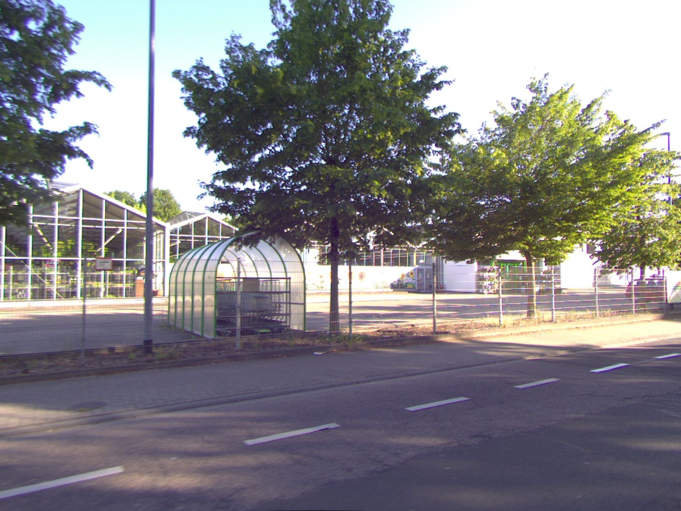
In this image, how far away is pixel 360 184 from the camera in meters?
7.90

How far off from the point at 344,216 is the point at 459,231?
13.0ft

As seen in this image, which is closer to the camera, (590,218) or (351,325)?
(351,325)

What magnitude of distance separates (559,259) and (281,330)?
10.6 m

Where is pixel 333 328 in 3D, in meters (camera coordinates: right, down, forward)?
(-0.17, 1.57, 9.40)

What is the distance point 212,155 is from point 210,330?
3.57 meters

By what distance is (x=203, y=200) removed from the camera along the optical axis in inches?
364

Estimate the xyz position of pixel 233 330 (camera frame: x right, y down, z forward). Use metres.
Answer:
(-2.34, 1.57, 9.01)

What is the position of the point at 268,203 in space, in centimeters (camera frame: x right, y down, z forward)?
(-142, -98, 812)

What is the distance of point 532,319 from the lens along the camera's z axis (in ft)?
42.6

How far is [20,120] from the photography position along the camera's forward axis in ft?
19.9

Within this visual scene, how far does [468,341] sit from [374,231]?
346 cm

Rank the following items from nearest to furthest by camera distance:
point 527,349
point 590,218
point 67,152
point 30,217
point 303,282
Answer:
point 30,217
point 67,152
point 527,349
point 303,282
point 590,218

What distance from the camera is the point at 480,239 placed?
1348 cm

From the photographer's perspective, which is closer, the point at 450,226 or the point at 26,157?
the point at 26,157

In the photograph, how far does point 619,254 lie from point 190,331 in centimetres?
1579

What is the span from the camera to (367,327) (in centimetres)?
1094

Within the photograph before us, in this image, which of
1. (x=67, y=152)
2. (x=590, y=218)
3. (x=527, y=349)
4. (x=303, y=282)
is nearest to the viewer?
(x=67, y=152)

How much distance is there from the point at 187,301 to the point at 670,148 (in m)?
18.7

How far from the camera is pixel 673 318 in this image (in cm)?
1618

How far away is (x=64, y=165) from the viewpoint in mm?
8629

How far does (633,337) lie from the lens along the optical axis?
11.3 meters

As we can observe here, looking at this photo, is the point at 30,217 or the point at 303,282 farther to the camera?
the point at 303,282
